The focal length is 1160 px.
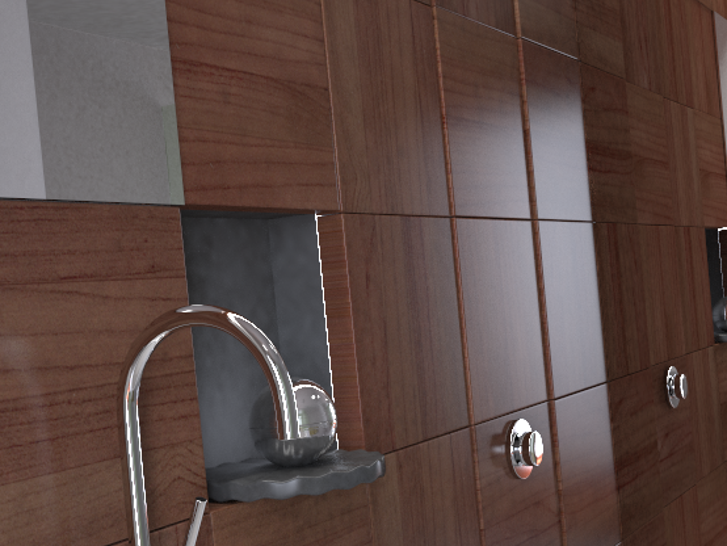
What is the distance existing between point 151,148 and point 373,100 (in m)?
0.48

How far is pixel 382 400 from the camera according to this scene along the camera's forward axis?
153cm

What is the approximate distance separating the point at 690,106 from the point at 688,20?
0.16 meters

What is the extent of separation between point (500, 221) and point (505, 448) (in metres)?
0.37

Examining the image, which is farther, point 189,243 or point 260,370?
point 260,370

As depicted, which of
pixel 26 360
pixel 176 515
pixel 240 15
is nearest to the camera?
pixel 26 360

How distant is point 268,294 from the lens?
153cm

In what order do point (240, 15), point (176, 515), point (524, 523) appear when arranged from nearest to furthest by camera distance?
point (176, 515)
point (240, 15)
point (524, 523)

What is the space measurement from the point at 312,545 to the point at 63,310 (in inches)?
18.2

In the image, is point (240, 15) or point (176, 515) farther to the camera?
point (240, 15)

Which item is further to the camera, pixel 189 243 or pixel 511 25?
pixel 511 25

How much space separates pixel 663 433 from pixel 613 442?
10 centimetres

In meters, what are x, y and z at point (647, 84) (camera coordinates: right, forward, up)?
(0.55, 2.22, 0.36)

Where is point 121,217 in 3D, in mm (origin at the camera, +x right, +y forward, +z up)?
(-232, 1138, 53)

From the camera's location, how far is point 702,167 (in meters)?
2.17

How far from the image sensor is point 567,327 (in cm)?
211

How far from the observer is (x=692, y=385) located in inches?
86.2

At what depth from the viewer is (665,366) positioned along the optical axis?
2214 millimetres

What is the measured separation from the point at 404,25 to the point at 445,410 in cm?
56

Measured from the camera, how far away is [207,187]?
126 cm

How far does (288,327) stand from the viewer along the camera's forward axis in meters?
1.54

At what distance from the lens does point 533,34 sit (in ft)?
6.85

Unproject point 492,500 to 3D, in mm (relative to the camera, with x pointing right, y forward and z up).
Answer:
(200, 1783, -353)
